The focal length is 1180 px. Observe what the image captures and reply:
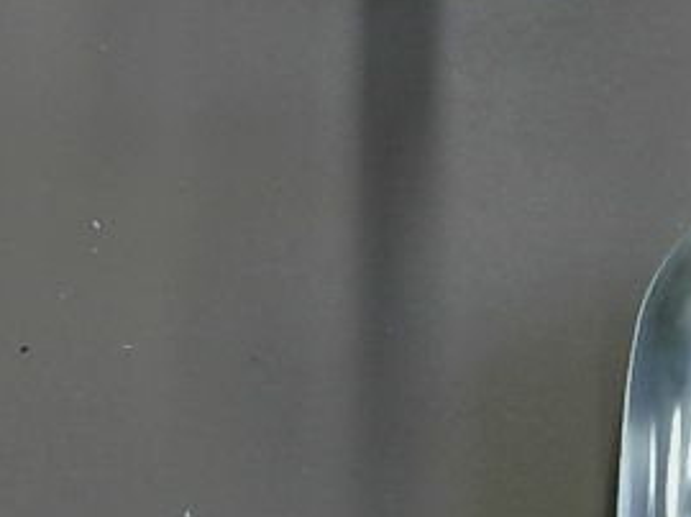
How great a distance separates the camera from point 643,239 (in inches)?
13.92

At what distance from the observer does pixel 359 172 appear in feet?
1.200

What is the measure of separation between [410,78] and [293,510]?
13.8 centimetres

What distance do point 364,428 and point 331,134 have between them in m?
0.092

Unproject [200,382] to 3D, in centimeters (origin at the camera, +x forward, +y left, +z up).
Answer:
(35.1, 4.3, -3.7)

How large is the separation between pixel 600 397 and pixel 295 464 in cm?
9.1

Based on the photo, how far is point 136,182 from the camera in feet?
1.214

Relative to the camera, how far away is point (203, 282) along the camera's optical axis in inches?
14.16

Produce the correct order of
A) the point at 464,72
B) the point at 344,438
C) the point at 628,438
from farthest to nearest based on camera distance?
the point at 464,72
the point at 344,438
the point at 628,438

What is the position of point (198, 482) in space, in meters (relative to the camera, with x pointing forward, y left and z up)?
(0.343, 0.043, -0.065)

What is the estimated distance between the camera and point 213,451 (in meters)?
0.345

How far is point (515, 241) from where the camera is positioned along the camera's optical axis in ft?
1.169

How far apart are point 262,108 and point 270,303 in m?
0.062

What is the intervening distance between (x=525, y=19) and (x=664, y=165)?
0.207 ft

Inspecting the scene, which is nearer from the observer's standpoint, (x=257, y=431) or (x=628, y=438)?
(x=628, y=438)

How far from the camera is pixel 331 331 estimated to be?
13.89 inches

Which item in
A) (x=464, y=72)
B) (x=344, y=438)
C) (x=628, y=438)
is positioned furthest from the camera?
(x=464, y=72)

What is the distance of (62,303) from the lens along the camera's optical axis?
0.361 m

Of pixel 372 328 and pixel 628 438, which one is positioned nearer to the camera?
pixel 628 438

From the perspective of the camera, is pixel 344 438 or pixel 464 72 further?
pixel 464 72

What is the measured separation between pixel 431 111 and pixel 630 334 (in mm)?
92

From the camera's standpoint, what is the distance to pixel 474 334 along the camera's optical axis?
349mm

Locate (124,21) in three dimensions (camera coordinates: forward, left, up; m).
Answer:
(0.385, 0.069, 0.074)
